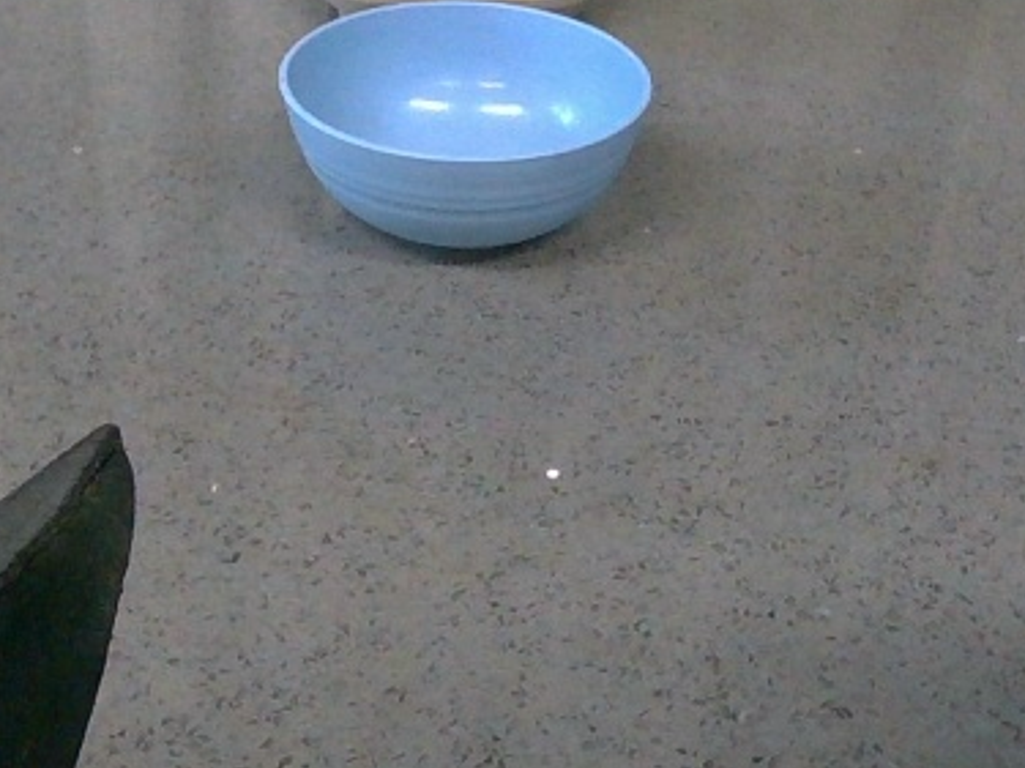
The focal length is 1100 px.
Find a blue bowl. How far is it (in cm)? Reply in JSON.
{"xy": [466, 124], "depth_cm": 45.6}
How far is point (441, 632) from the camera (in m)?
0.26
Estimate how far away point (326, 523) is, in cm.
28.8
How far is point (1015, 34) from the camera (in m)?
0.61
